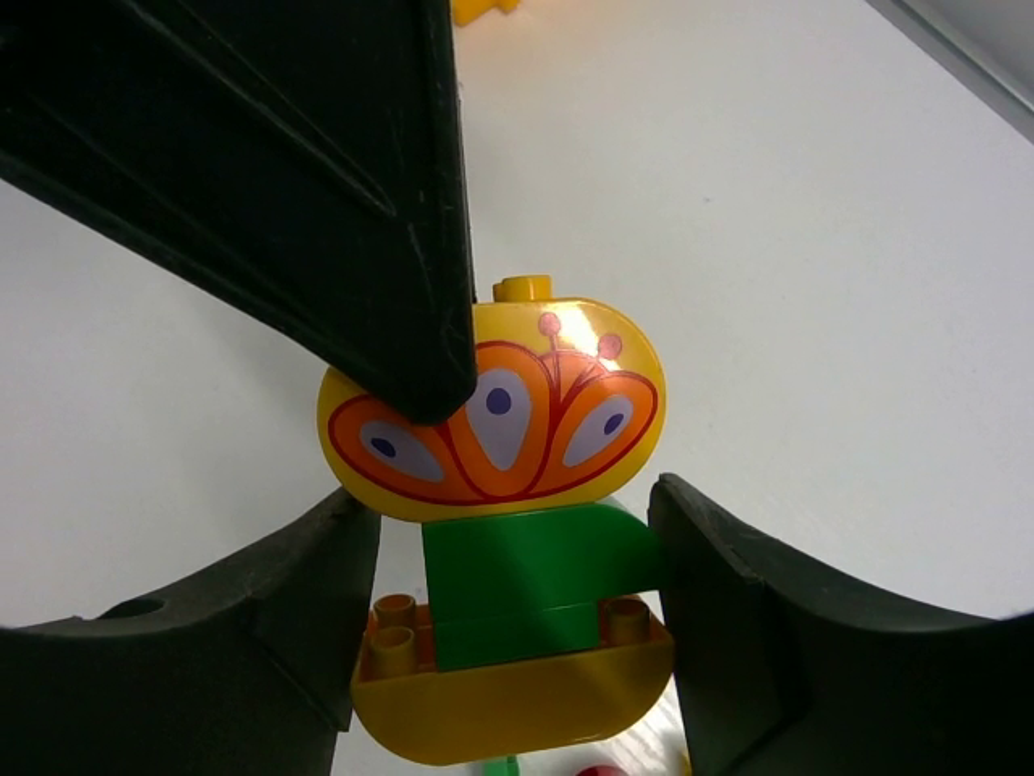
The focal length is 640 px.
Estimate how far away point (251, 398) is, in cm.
29.9
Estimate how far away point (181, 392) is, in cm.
29.8
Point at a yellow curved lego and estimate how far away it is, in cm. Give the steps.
Location: (432, 718)
Endpoints: (351, 682), (659, 696)
Span in the image = sqrt((659 - 351)^2 + (696 - 682)^2) = 308 px
True span ≈ 5.9 cm
Distance from the camera = focal length * true span / span in the image = 640 * 5.9 / 308 = 12.3 cm
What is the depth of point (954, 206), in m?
0.359
